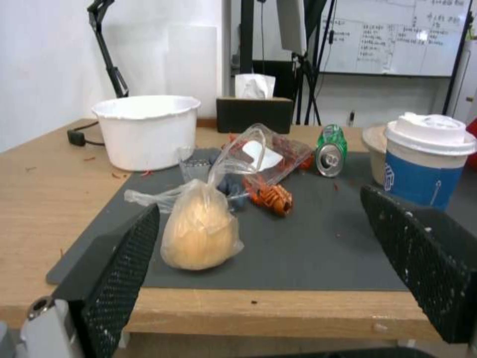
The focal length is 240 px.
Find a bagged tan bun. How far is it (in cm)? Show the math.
Pixel: (201, 231)
Edge pixels: (169, 217), (242, 247)
Size in pixels = √((242 − 169)² + (247 − 217)²) = 79 px
Physical size ≈ 8.7 cm
Depth = focal length × physical size / size in pixels = 240 × 8.7 / 79 = 26.4 cm
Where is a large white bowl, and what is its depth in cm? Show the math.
Pixel: (144, 128)
Edge pixels: (102, 134), (195, 131)
Size in pixels = √((195 − 102)² + (134 − 131)²) = 93 px
Physical size ≈ 18.3 cm
Depth = focal length × physical size / size in pixels = 240 × 18.3 / 93 = 47.2 cm
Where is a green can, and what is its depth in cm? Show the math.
Pixel: (332, 145)
Edge pixels: (316, 148), (346, 152)
Size in pixels = √((346 − 316)² + (152 − 148)²) = 30 px
Physical size ≈ 5.7 cm
Depth = focal length × physical size / size in pixels = 240 × 5.7 / 30 = 45.6 cm
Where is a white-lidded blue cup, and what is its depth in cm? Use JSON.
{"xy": [430, 148], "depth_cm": 25.6}
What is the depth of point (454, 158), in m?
0.25
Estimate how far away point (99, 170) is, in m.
0.51
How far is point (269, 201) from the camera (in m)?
0.38
